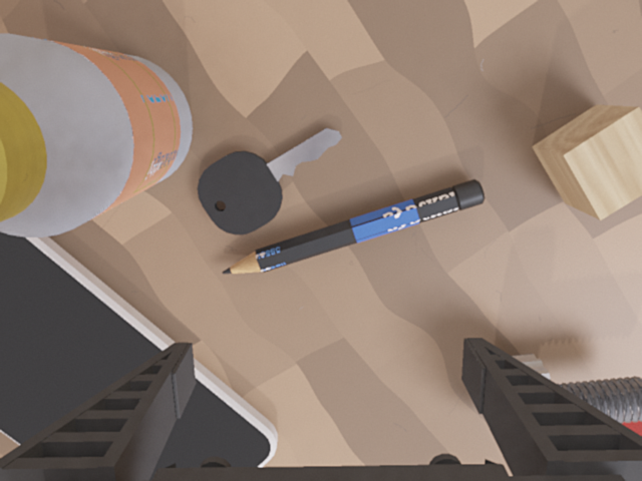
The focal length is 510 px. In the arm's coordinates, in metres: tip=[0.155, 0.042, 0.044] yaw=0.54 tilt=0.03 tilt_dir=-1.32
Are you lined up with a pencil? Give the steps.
Pencil: at (362, 227)
Where the gripper would land: (327, 269)
Error right in the picture ≈ 0.013 m
Error up in the picture ≈ 0.019 m
Picture right, in the arm's axes = (cos(yaw), sin(yaw)) = (cos(0.54), sin(0.54)) = (0.858, 0.514)
Picture up, in the arm's axes = (-sin(yaw), cos(yaw)) = (-0.514, 0.858)
Move = error right × picture right + error up × picture up = 0.013 × (0.858, 0.514) + 0.019 × (-0.514, 0.858) = (0.001, 0.023) m
New position = tip + move = (0.155, 0.042) + (0.001, 0.023) = (0.156, 0.065) m
Distance to move = √(0.001² + 0.023²) = 0.023 m
Lined up (within 0.02 m)? 0.023 ≥ 0.02, so no
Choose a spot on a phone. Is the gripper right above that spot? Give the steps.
Phone: at (94, 348)
Where the gripper would land: (327, 269)
Error right in the picture ≈ -0.090 m
Error up in the picture ≈ -0.027 m
Picture right, in the arm's axes = (cos(yaw), sin(yaw)) = (cos(0.54), sin(0.54)) = (0.858, 0.514)
Picture up, in the arm's axes = (-sin(yaw), cos(yaw)) = (-0.514, 0.858)
Move = error right × picture right + error up × picture up = -0.090 × (0.858, 0.514) + (-0.027) × (-0.514, 0.858) = (-0.063, -0.069) m
New position = tip + move = (0.155, 0.042) + (-0.063, -0.069) = (0.092, -0.027) m
Distance to move = √((-0.063)² + (-0.069)²) = 0.093 m
Lined up (within 0.02 m)? 0.093 ≥ 0.02, so no
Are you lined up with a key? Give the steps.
Key: at (254, 183)
Where the gripper would land: (327, 269)
Error right in the picture ≈ -0.026 m
Error up in the picture ≈ 0.034 m
Picture right, in the arm's axes = (cos(yaw), sin(yaw)) = (cos(0.54), sin(0.54)) = (0.858, 0.514)
Picture up, in the arm's axes = (-sin(yaw), cos(yaw)) = (-0.514, 0.858)
Move = error right × picture right + error up × picture up = -0.026 × (0.858, 0.514) + 0.034 × (-0.514, 0.858) = (-0.040, 0.016) m
New position = tip + move = (0.155, 0.042) + (-0.040, 0.016) = (0.115, 0.058) m
Distance to move = √((-0.040)² + 0.016²) = 0.043 m
Lined up (within 0.02 m)? 0.043 ≥ 0.02, so no
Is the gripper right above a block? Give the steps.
Block: at (596, 159)
Where the gripper would land: (327, 269)
Error right in the picture ≈ 0.082 m
Error up in the picture ≈ 0.044 m
Picture right, in the arm's axes = (cos(yaw), sin(yaw)) = (cos(0.54), sin(0.54)) = (0.858, 0.514)
Picture up, in the arm's axes = (-sin(yaw), cos(yaw)) = (-0.514, 0.858)
Move = error right × picture right + error up × picture up = 0.082 × (0.858, 0.514) + 0.044 × (-0.514, 0.858) = (0.048, 0.080) m
New position = tip + move = (0.155, 0.042) + (0.048, 0.080) = (0.203, 0.122) m
Distance to move = √(0.048² + 0.080²) = 0.093 m
Lined up (within 0.02 m)? 0.093 ≥ 0.02, so no
